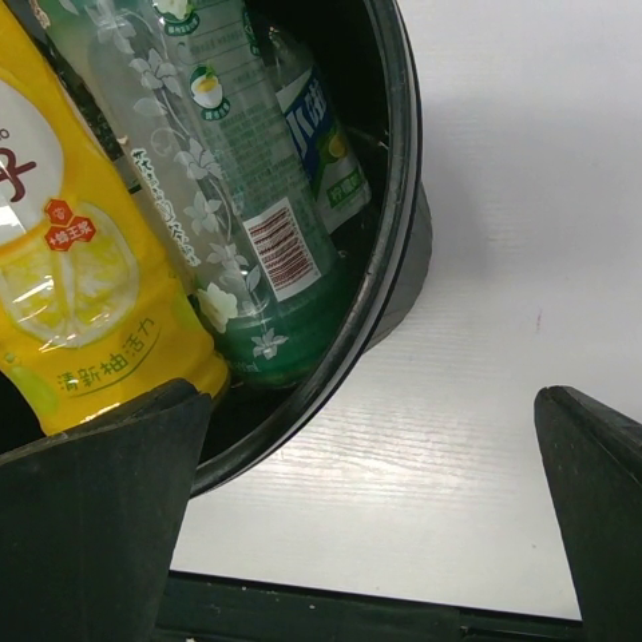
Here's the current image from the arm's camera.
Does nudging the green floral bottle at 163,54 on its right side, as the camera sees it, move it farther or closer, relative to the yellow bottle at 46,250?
closer
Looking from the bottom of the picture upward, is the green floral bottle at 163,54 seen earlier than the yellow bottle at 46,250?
no
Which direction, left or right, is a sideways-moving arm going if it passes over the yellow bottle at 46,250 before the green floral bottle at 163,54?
right
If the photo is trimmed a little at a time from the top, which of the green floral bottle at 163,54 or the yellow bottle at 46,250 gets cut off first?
the green floral bottle
